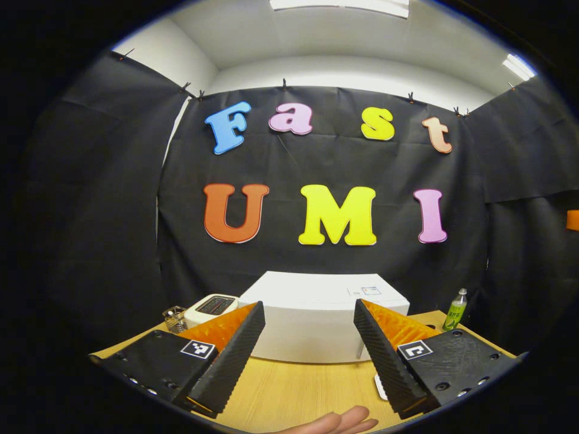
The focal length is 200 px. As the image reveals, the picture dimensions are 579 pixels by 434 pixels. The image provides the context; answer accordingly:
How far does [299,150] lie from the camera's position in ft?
2.831

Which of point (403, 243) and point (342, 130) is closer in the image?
point (403, 243)

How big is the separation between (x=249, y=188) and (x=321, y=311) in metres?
0.667

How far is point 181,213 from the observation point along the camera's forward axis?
2.814 feet

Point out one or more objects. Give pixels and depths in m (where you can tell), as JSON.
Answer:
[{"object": "wooden table", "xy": [304, 385]}, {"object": "green bottle", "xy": [454, 310], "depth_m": 0.386}, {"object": "small wire basket", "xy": [175, 318]}, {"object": "white microwave oven", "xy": [321, 319], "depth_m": 0.364}, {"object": "white toaster", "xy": [211, 307], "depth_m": 0.480}]

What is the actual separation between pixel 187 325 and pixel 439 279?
1067 mm

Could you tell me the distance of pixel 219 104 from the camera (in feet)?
3.017

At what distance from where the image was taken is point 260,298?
16.26 inches

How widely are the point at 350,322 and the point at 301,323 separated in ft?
0.357

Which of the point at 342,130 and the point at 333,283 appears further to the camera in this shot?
the point at 342,130

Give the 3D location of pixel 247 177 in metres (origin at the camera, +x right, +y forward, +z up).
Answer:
(-0.198, 0.866, 0.207)

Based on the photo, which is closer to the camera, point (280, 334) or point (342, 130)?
point (280, 334)

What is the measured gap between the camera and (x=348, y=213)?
814 mm

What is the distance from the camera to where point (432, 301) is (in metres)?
0.690

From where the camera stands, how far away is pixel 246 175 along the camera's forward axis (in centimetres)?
86.7

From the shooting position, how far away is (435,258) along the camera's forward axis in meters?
0.715

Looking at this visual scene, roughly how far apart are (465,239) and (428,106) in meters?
0.991

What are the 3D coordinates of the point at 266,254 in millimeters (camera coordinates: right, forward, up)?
(-104, 827, -186)
